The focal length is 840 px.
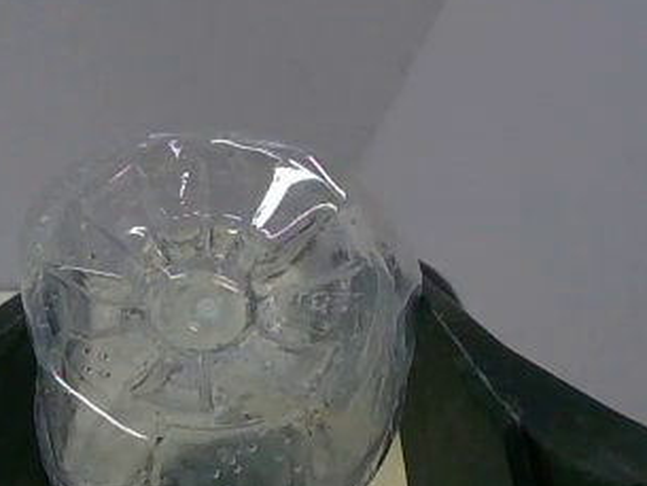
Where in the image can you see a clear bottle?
(206, 319)

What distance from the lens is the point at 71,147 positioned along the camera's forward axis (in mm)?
613

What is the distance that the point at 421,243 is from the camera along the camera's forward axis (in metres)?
0.66

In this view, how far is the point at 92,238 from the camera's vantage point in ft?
0.45

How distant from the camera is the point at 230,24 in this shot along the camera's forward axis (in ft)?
1.89

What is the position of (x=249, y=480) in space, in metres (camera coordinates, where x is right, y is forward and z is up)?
(-0.011, 0.127, -0.036)

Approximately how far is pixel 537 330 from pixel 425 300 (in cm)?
44.1

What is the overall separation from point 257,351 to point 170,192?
0.03m

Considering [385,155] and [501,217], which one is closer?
[501,217]

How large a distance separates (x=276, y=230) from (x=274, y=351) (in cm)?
2.2

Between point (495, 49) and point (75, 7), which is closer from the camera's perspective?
point (75, 7)

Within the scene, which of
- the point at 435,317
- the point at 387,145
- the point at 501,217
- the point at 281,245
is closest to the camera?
the point at 435,317

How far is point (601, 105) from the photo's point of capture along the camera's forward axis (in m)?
0.50

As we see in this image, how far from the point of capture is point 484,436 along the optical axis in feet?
0.27

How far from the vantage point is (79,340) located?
0.422 ft

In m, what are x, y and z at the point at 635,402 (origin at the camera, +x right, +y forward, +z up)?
(0.172, 0.479, -0.087)

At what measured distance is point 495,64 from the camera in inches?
22.98

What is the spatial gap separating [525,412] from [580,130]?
1.499 ft
